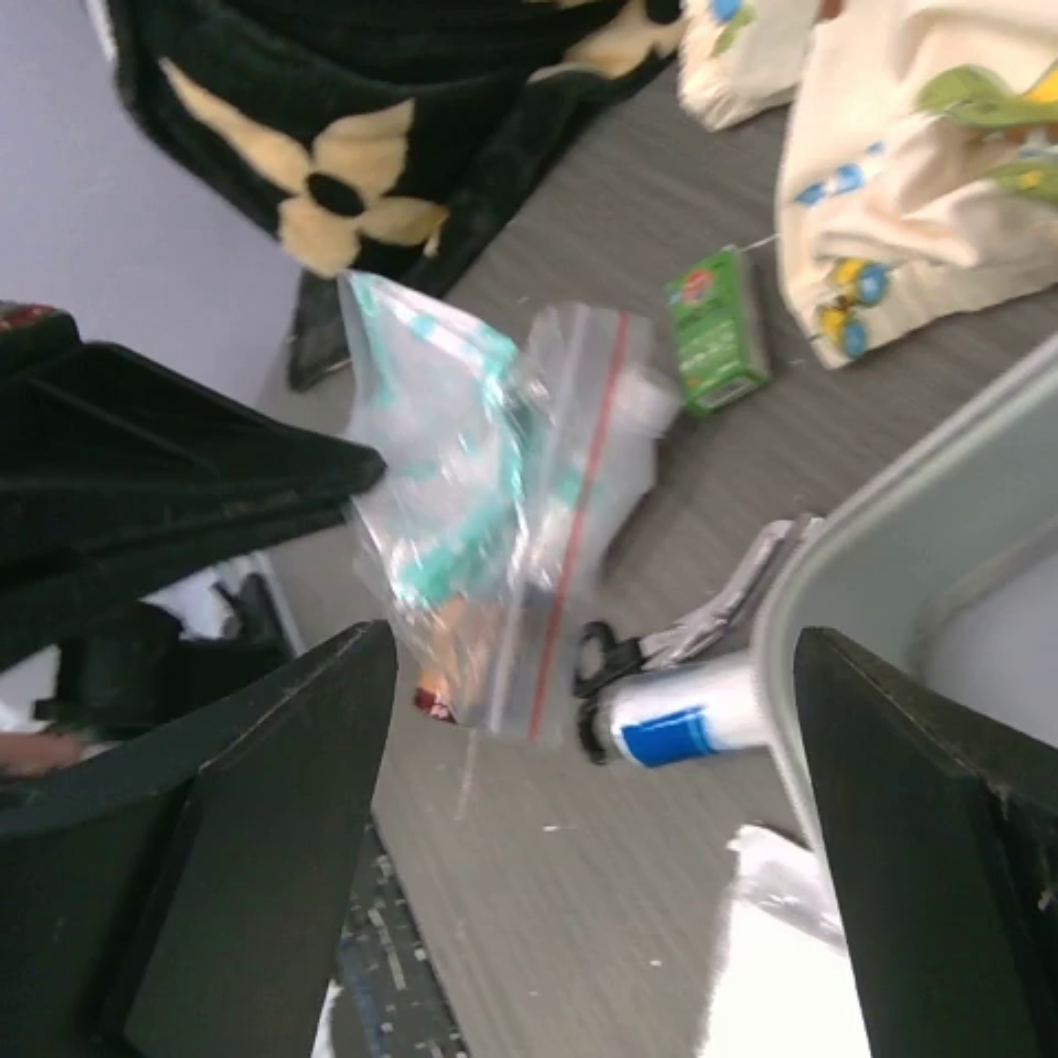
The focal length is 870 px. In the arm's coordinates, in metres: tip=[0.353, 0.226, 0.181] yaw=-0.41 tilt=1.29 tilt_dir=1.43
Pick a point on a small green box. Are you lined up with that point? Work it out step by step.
Small green box: pixel (721, 358)
Where the gripper would land if lowered vertically: (958, 715)
Offset right in the picture ≈ -0.069 m
Offset up in the picture ≈ 0.142 m
Picture right, in the arm's axes = (cos(yaw), sin(yaw)) = (cos(-0.41), sin(-0.41)) = (0.917, -0.399)
Picture up, in the arm's axes = (-sin(yaw), cos(yaw)) = (0.399, 0.917)
Move = offset right * picture right + offset up * picture up = -0.069 * (0.917, -0.399) + 0.142 * (0.399, 0.917) = (-0.007, 0.158) m
New position = tip + move = (0.353, 0.226) + (-0.007, 0.158) = (0.346, 0.384) m
Distance to move = sqrt((-0.007)^2 + 0.158^2) = 0.158 m
Lined up (within 0.02 m)? 0.158 >= 0.02, so no
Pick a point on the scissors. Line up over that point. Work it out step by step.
Scissors: pixel (693, 633)
Where the gripper would land if lowered vertically: (958, 715)
Offset right in the picture ≈ -0.105 m
Offset up in the picture ≈ 0.041 m
Picture right, in the arm's axes = (cos(yaw), sin(yaw)) = (cos(-0.41), sin(-0.41)) = (0.917, -0.399)
Picture up, in the arm's axes = (-sin(yaw), cos(yaw)) = (0.399, 0.917)
Move = offset right * picture right + offset up * picture up = -0.105 * (0.917, -0.399) + 0.041 * (0.399, 0.917) = (-0.080, 0.079) m
New position = tip + move = (0.353, 0.226) + (-0.080, 0.079) = (0.273, 0.305) m
Distance to move = sqrt((-0.080)^2 + 0.079^2) = 0.112 m
Lined up to begin with (within 0.02 m)? 0.112 >= 0.02, so no
